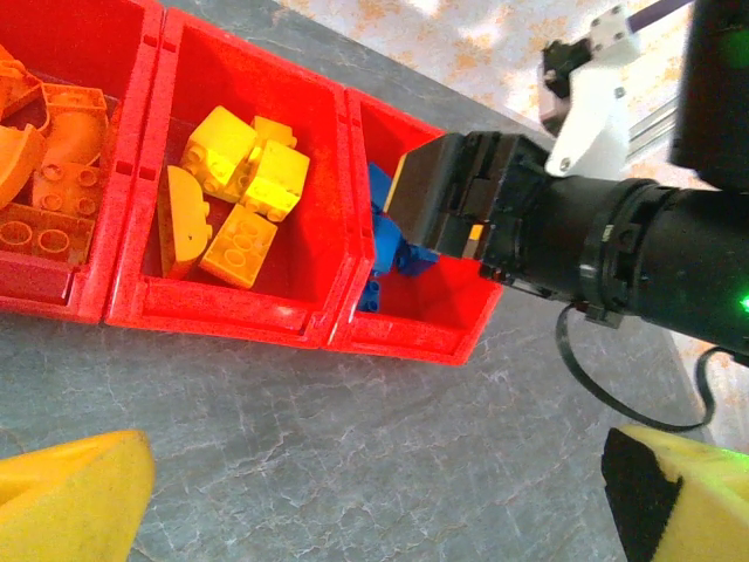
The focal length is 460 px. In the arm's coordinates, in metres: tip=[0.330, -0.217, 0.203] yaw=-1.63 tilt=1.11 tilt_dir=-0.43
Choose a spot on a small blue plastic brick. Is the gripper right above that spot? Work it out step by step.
Small blue plastic brick: pixel (380, 182)
Spot straight below the gripper: (159, 511)
Error right in the image ≈ 0.105 m
Error up in the image ≈ 0.236 m
Image right, in the arm's axes = (cos(yaw), sin(yaw)) = (cos(-1.63), sin(-1.63)) = (-0.059, -0.998)
Image up, in the arm's axes = (-sin(yaw), cos(yaw)) = (0.998, -0.059)
Move = error right × image right + error up × image up = 0.105 × (-0.059, -0.998) + 0.236 × (0.998, -0.059) = (0.229, -0.119) m
Goal = tip + move = (0.330, -0.217) + (0.229, -0.119) = (0.559, -0.336) m
Distance to move = √(0.229² + (-0.119)²) = 0.258 m
Lined up (within 0.02 m)? 0.258 ≥ 0.02, so no
